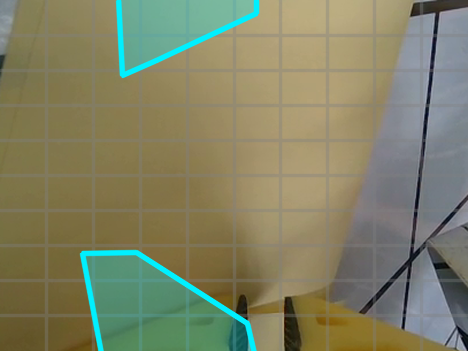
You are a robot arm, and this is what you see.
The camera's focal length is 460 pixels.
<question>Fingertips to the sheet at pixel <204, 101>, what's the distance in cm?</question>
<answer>4.6 cm</answer>
